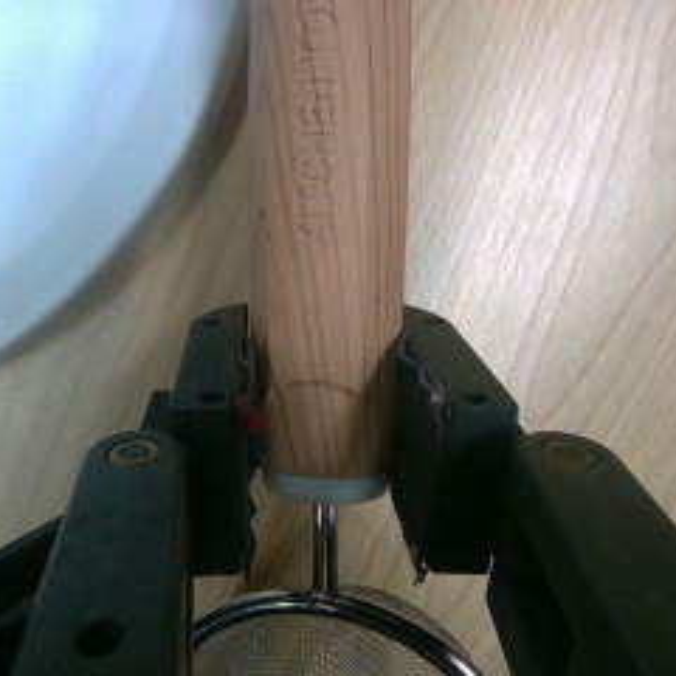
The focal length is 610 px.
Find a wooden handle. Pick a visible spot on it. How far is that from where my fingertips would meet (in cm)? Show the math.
Where the fingertips would meet: at (311, 379), depth ≈ 11.4 cm
Wooden handle: at (328, 43), depth ≈ 8.2 cm
Forward = object depth - fingertip depth = 8.2 - 11.4 = -3.2 cm
Right of the fingertips ≈ 0.0 cm
Down from the fingertips ≈ -4.7 cm
Distance = √(forward² + right² + down²) = √((-3.2)² + 0.0² + (-4.7)²) = 5.7 cm
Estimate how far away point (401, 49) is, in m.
0.085
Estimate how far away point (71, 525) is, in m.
0.061
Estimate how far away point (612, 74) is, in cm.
11.9
